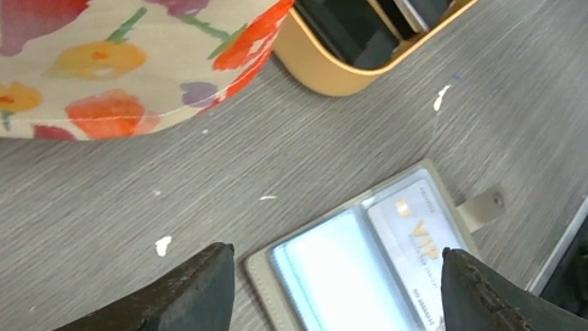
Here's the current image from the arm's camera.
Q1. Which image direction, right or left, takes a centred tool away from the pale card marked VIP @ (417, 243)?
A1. left

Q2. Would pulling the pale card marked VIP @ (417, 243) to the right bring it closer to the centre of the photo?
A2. no

